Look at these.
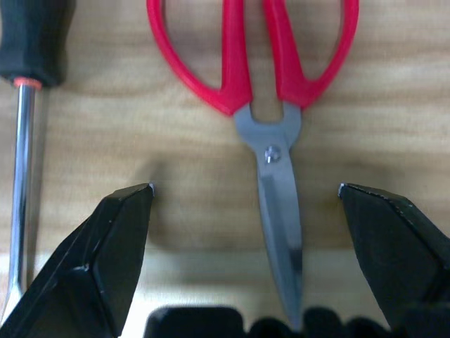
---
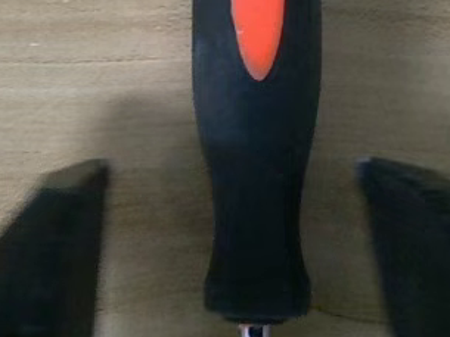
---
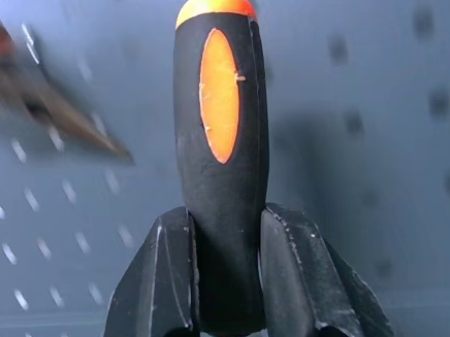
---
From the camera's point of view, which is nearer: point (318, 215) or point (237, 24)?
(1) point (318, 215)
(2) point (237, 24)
2
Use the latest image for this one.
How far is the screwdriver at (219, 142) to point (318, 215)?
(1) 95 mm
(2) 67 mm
1
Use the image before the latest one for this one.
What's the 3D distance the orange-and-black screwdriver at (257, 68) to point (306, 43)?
11 mm
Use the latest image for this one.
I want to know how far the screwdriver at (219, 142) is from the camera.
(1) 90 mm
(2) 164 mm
1
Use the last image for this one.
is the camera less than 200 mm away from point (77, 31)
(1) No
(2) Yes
2
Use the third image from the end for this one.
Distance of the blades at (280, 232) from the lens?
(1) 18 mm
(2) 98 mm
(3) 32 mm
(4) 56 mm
2
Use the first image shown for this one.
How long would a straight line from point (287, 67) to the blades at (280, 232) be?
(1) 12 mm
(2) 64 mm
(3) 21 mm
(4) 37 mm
2
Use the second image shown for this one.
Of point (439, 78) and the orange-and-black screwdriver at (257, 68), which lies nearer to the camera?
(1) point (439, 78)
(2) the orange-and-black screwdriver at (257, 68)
2
